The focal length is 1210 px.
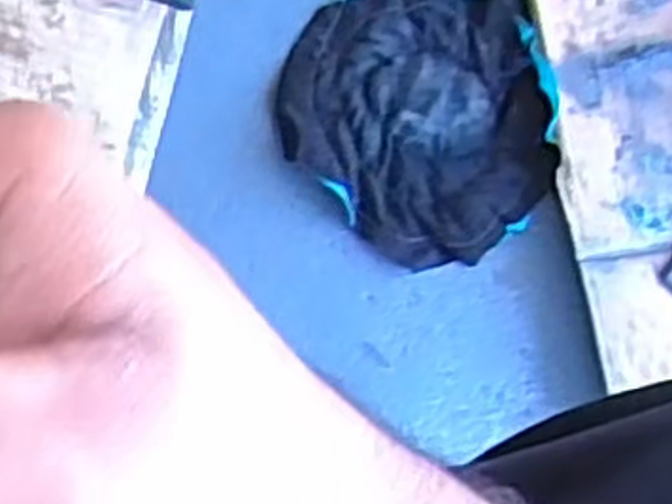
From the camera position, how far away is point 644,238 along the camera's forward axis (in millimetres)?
869

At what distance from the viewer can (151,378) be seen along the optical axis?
0.155m

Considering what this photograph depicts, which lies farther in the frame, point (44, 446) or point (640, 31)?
point (640, 31)

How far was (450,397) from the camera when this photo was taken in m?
0.833

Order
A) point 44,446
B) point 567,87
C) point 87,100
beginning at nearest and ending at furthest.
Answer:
1. point 44,446
2. point 87,100
3. point 567,87

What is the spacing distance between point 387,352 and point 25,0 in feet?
1.071

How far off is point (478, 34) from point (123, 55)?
0.839 feet

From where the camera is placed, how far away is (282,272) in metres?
0.778

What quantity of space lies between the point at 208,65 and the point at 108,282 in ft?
2.152

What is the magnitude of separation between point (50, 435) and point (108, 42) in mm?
651

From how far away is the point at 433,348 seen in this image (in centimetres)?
83.4

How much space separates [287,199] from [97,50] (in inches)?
6.07

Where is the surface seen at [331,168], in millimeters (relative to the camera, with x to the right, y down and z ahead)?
(-4, -55, 813)

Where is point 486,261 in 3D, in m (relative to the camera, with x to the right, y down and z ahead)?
(0.100, 0.007, 0.845)

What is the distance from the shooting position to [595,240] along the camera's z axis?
0.851 meters

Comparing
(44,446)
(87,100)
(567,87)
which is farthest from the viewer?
(567,87)

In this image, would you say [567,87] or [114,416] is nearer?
[114,416]

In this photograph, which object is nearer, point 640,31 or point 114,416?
point 114,416

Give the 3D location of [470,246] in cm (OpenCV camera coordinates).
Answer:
(8.9, -0.3, 84.0)

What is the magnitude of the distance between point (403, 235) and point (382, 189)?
34 mm

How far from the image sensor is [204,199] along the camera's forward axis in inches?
30.57

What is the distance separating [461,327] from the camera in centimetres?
83.9

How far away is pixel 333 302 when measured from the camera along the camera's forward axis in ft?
2.609
